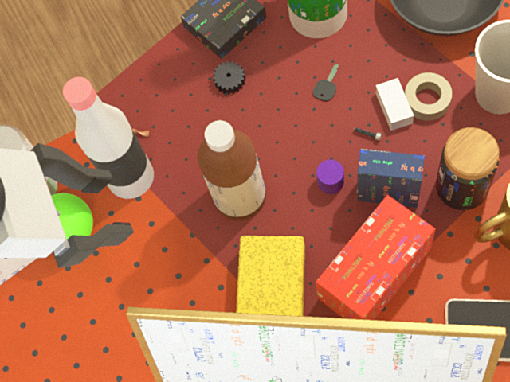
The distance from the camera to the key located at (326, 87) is 1149 mm.
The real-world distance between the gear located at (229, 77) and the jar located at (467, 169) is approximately 339 mm.
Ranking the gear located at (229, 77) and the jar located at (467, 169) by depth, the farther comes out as the gear.
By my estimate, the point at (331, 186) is 1075 mm from the camera.
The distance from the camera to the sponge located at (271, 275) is 1030 mm.
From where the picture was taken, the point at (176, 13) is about 2174 mm away.
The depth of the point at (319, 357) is 880 mm.
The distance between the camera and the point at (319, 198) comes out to 1098 mm.
